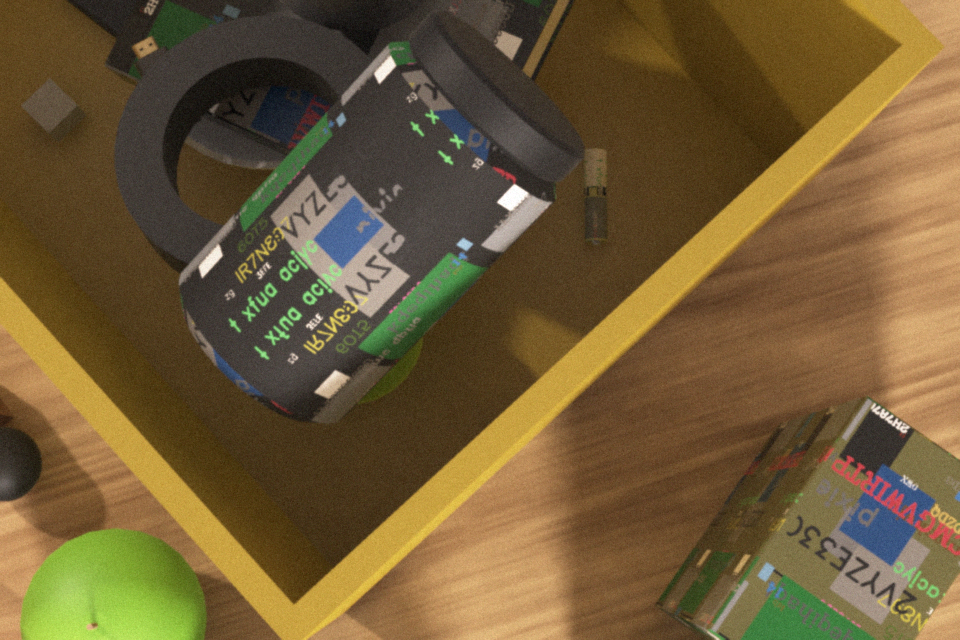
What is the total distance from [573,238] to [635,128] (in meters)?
0.061

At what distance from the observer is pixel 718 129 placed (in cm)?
78.4

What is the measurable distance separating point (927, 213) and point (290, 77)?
310 millimetres

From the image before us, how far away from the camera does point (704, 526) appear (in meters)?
0.764

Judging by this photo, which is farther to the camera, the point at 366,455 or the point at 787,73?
the point at 366,455

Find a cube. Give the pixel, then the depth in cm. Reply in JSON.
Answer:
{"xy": [54, 110], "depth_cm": 76.5}

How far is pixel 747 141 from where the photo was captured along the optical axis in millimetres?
783

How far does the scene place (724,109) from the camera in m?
0.780

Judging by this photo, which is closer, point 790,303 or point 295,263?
point 295,263

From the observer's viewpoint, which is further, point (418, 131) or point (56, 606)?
point (56, 606)

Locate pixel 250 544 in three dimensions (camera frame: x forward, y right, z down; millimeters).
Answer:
(568, -79, 77)

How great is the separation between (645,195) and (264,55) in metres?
0.203

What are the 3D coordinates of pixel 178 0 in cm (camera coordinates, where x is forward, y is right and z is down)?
(72.3, -13.2, -14.0)

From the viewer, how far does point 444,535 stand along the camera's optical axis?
0.763 metres

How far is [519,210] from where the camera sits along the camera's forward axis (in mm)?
561

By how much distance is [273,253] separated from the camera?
22.18 inches

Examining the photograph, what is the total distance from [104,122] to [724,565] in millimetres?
360

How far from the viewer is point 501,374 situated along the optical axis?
0.769 metres
